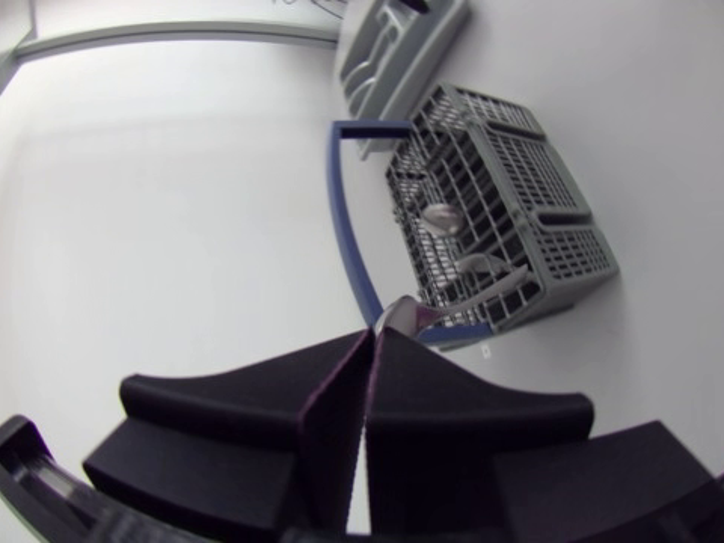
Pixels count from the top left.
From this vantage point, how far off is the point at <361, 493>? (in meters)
I'd say 0.63 m.
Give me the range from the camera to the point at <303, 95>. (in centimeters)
I'd estimate 108 cm.
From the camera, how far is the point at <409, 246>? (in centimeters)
Around 36 cm.
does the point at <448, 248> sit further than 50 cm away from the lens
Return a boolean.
false
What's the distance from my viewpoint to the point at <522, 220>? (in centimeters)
22 cm, roughly.
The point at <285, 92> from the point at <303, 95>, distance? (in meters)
Straight line: 0.07 m.
